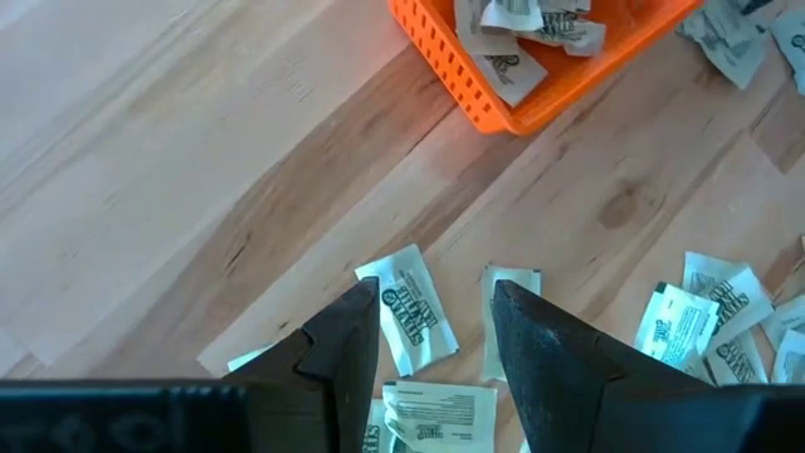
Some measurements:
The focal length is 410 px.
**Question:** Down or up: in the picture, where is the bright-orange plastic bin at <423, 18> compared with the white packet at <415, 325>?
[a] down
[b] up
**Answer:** [b] up

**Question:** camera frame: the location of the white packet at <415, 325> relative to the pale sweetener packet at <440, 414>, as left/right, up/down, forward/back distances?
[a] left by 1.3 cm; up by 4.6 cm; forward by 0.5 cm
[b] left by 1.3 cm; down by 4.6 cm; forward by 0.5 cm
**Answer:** [a] left by 1.3 cm; up by 4.6 cm; forward by 0.5 cm

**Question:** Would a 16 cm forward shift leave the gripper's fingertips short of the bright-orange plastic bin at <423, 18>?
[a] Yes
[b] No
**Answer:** [b] No

